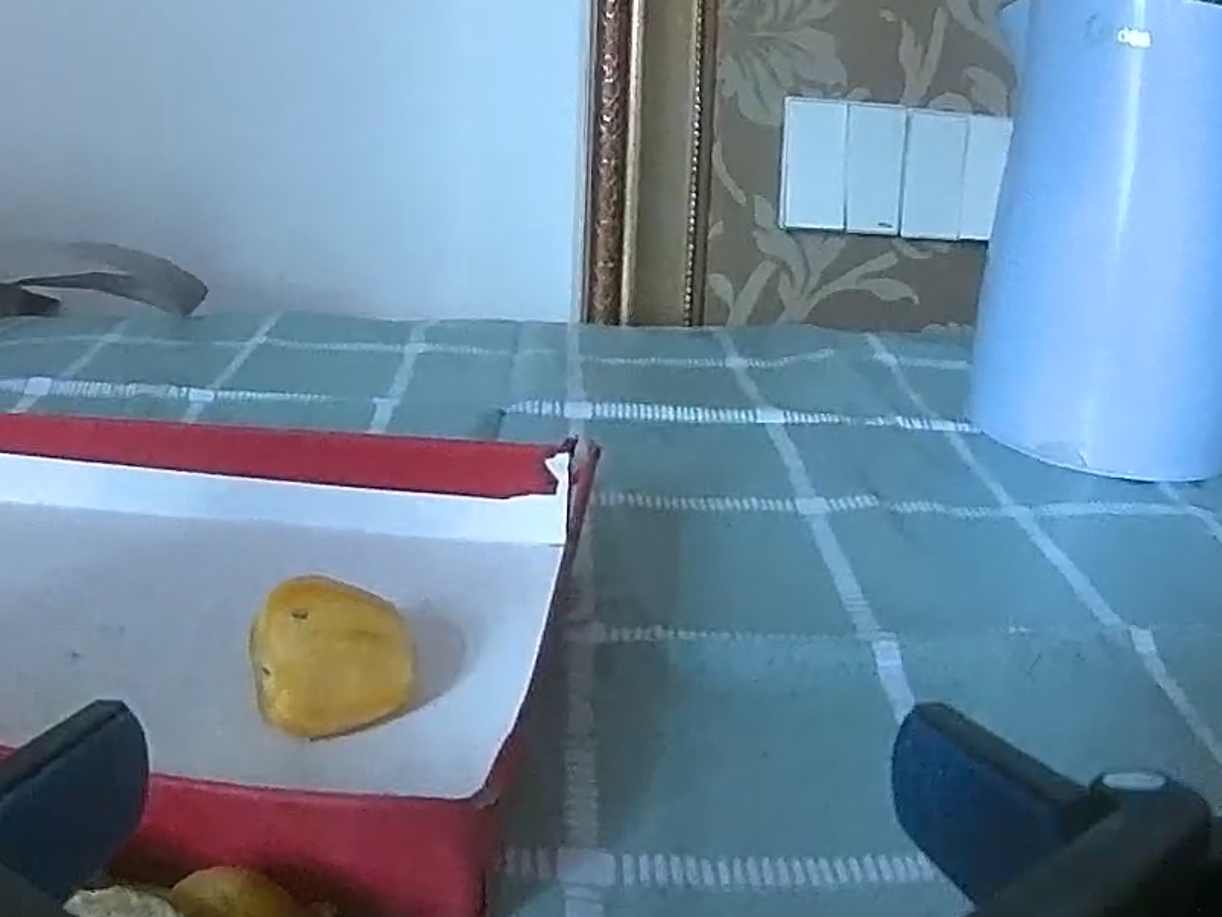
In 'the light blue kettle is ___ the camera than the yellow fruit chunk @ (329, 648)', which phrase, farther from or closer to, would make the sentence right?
farther from

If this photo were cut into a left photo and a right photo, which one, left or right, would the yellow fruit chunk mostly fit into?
left

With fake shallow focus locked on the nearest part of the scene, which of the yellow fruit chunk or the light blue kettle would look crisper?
the yellow fruit chunk

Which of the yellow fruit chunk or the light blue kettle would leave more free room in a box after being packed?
the yellow fruit chunk

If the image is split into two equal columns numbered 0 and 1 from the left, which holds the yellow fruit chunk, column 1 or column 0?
column 0

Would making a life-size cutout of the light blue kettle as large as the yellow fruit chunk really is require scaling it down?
yes

